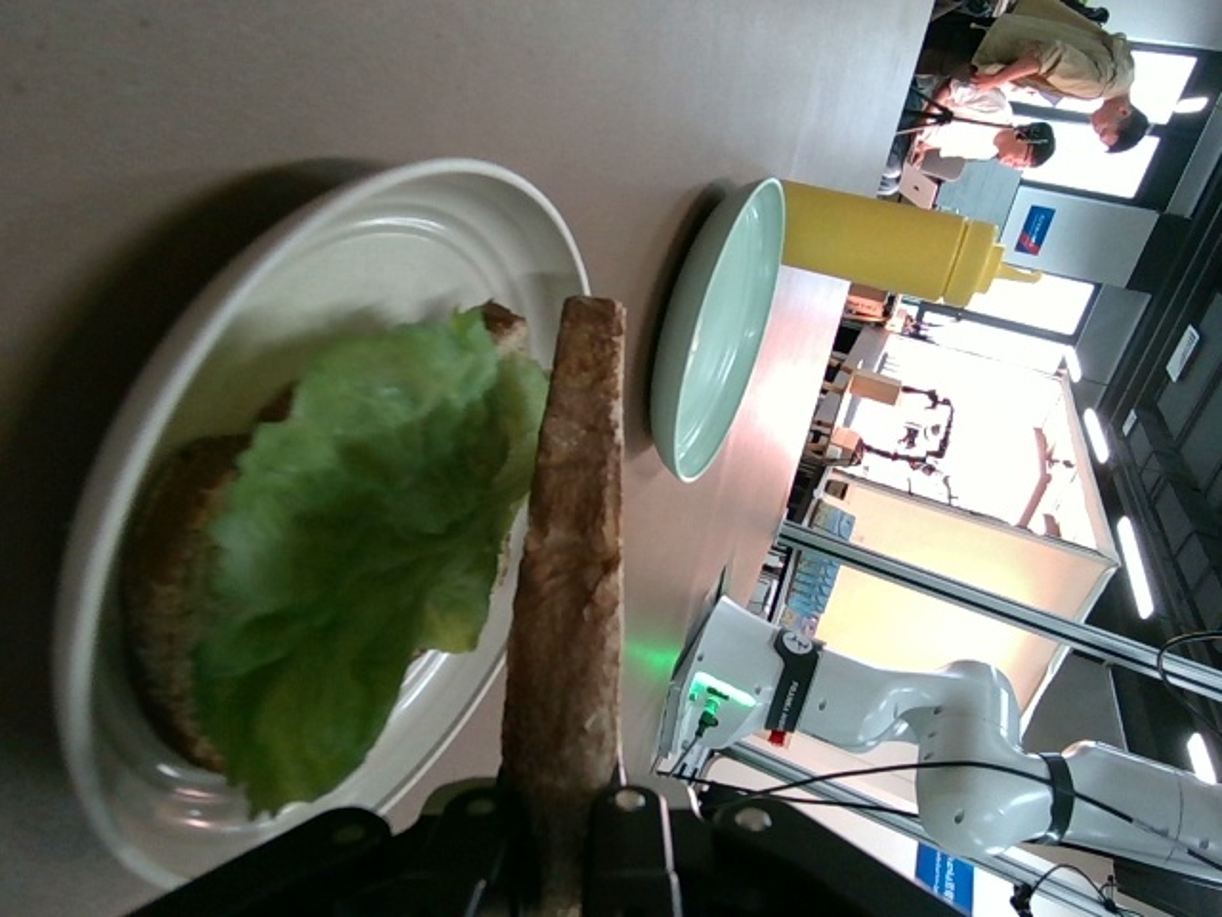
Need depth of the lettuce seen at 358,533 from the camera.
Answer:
Roughly 0.172 m.
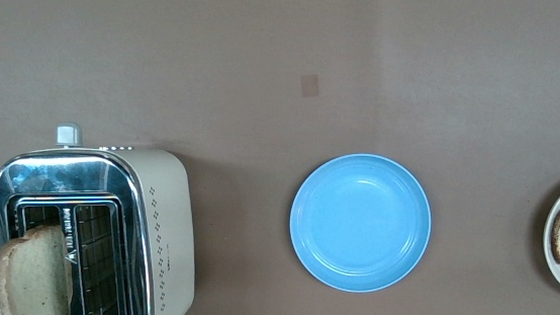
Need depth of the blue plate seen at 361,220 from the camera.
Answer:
Roughly 0.564 m.
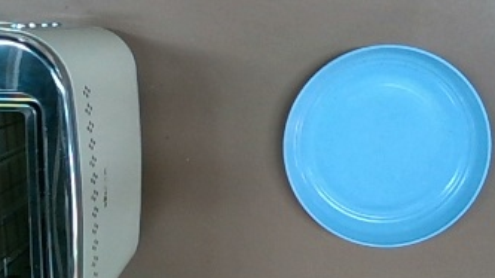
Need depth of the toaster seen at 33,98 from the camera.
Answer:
Roughly 0.390 m.
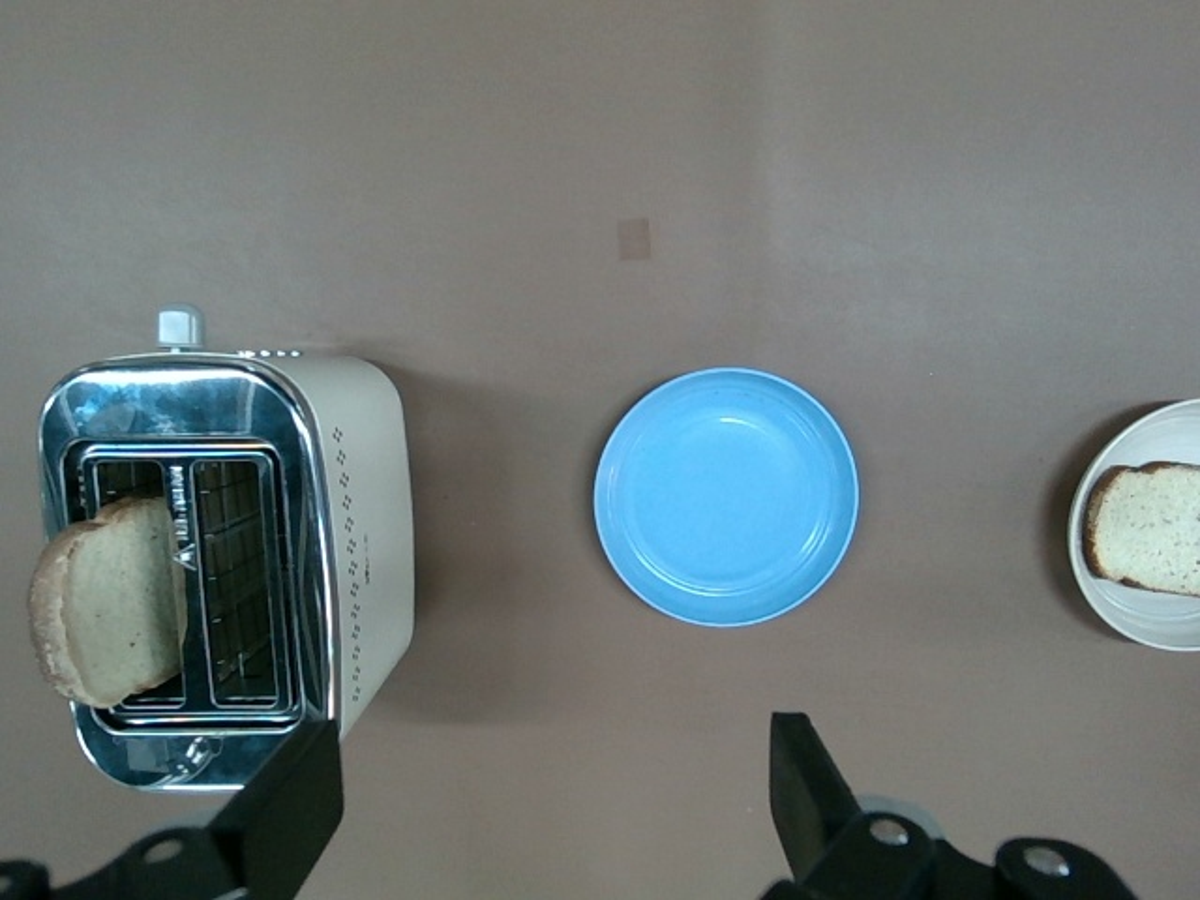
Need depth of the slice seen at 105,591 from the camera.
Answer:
Roughly 0.370 m.
